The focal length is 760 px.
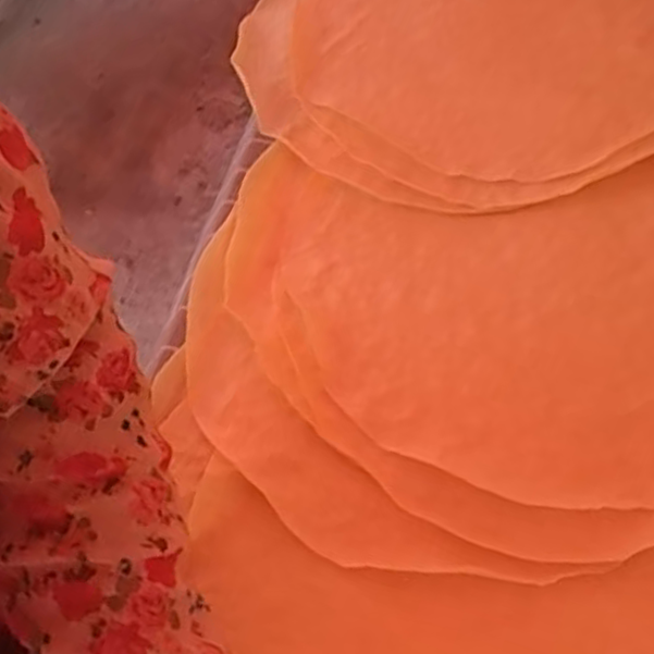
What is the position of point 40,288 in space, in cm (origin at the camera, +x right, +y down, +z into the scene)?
(-10.3, -1.4, 26.7)

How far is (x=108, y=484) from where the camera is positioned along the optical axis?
307mm

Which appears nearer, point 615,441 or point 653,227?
point 615,441

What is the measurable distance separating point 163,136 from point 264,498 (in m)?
1.443

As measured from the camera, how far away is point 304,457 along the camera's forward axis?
47.6 cm

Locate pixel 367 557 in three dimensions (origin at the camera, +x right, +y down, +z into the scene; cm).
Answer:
(2.3, 13.6, 44.8)

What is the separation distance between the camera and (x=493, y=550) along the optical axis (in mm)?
451

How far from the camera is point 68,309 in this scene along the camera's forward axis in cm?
27.8

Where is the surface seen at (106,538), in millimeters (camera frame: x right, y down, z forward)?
(-91, 87, 305)

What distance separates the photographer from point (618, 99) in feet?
2.127

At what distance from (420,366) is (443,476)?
3.11 inches

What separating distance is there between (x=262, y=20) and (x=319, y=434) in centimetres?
41.9

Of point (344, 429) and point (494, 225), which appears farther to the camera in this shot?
point (494, 225)

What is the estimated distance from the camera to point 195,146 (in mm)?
1707

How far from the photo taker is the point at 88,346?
0.309 meters

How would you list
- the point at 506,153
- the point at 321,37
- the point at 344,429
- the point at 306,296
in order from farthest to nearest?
the point at 321,37
the point at 506,153
the point at 306,296
the point at 344,429

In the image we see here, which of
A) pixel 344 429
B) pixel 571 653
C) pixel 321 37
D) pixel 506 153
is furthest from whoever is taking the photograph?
pixel 321 37

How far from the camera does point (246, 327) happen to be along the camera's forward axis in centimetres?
52.3

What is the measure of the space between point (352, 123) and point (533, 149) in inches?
5.61

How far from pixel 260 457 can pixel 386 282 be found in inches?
6.40

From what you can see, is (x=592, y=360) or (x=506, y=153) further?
(x=506, y=153)

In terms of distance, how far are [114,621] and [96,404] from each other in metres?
0.090

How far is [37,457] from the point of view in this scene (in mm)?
299
